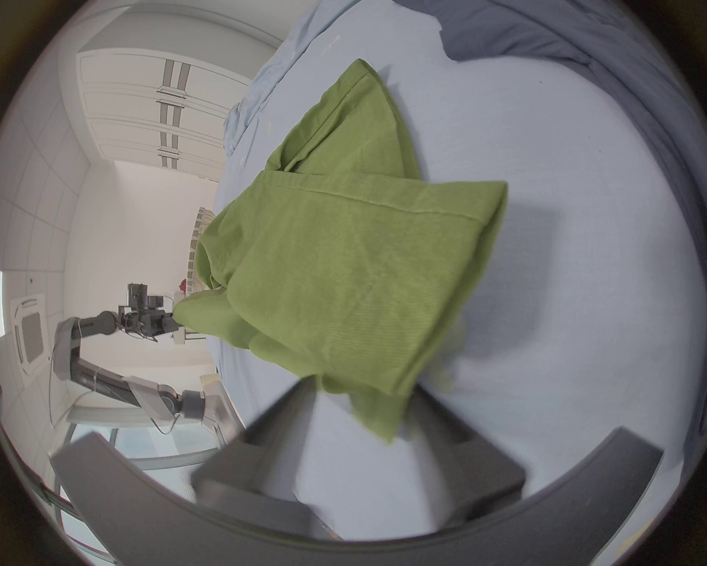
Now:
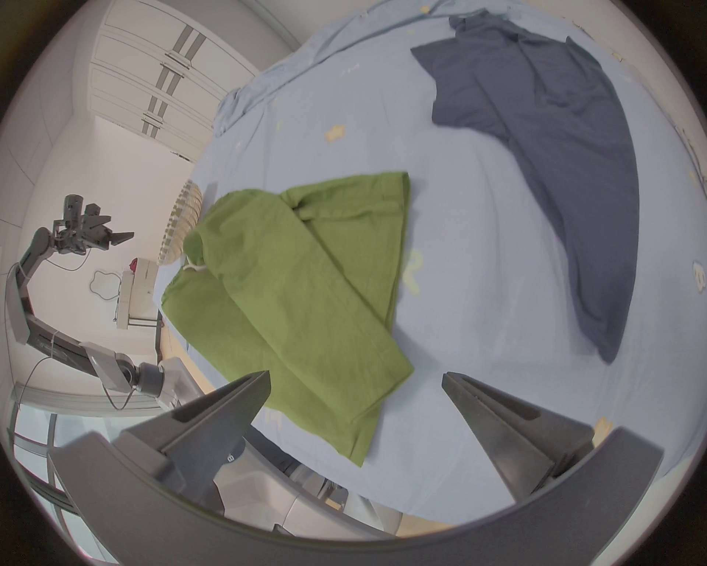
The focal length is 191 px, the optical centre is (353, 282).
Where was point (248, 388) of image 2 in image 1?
on the gripper
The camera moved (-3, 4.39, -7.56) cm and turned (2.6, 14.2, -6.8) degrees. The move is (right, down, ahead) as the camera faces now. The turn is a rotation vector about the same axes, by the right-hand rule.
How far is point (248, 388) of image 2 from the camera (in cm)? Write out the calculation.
Match in image 1: it moves with the camera, so can't triangulate
Depth by eye ≈ 6.3 cm
